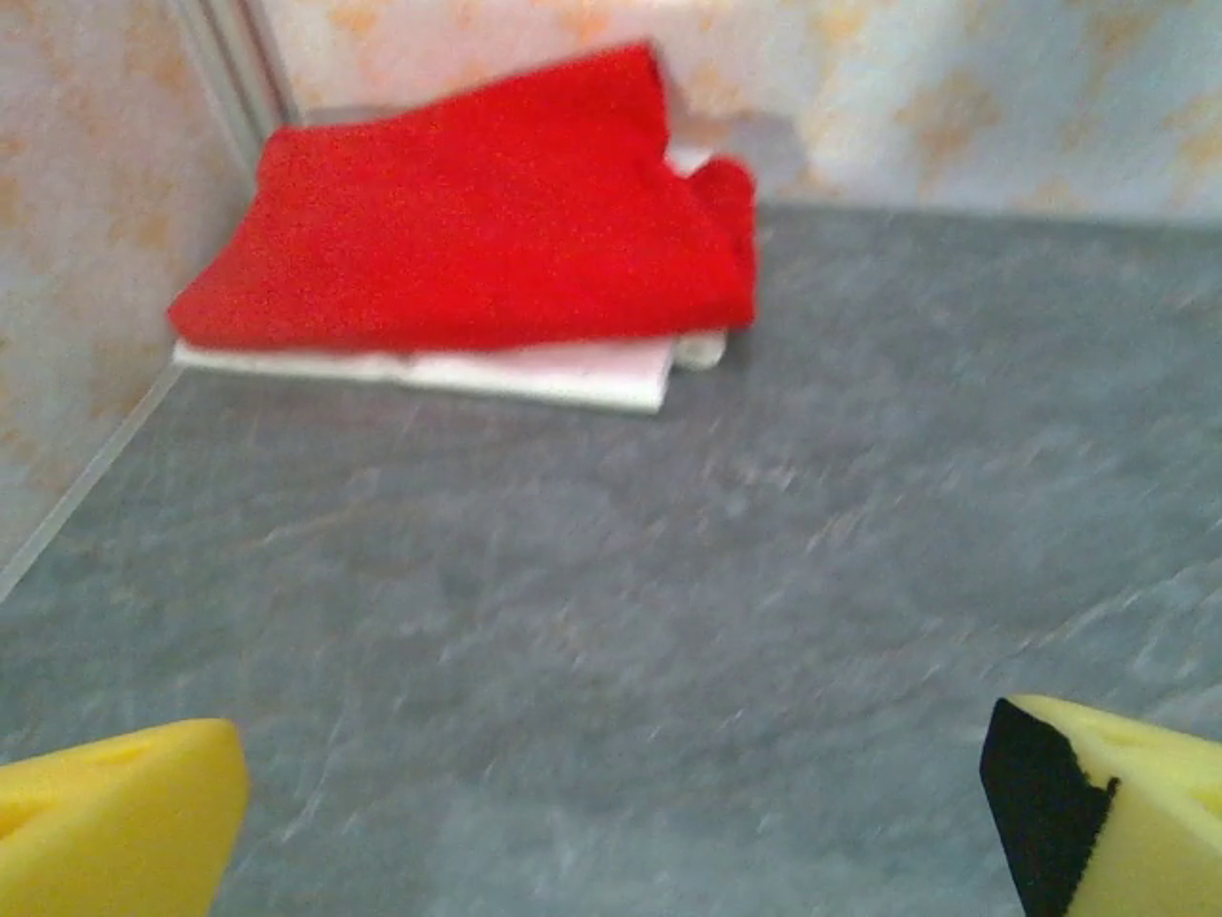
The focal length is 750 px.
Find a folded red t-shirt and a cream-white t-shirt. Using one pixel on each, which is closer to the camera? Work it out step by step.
Folded red t-shirt: pixel (476, 222), depth ≈ 38.2 cm
Cream-white t-shirt: pixel (571, 371), depth ≈ 34.3 cm
Depths: 34.3 < 38.2
Closer: cream-white t-shirt
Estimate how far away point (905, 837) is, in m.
0.22
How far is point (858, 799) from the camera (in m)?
0.23
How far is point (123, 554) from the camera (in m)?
0.30
